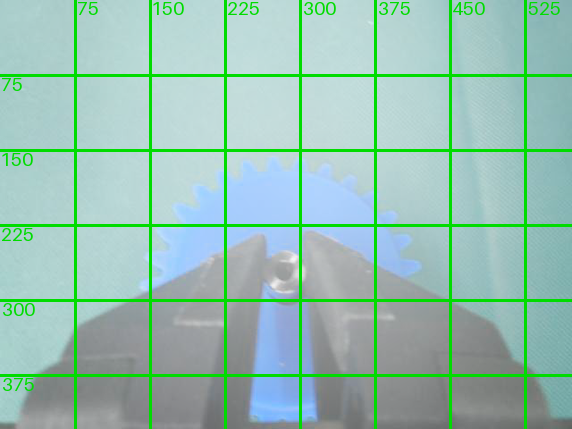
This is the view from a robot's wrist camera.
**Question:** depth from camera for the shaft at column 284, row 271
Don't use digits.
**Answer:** six inches

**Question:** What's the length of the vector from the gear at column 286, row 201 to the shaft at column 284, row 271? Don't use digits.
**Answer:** one inch

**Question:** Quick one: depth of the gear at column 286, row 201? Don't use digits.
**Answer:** seven inches

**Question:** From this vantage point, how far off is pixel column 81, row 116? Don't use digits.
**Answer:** eight inches

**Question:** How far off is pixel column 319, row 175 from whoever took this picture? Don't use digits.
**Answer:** seven inches

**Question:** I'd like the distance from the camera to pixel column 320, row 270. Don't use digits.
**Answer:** five inches

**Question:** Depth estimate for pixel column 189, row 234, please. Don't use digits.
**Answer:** seven inches

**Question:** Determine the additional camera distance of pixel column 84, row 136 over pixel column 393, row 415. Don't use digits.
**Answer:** five inches

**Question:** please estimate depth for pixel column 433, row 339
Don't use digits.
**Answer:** three inches

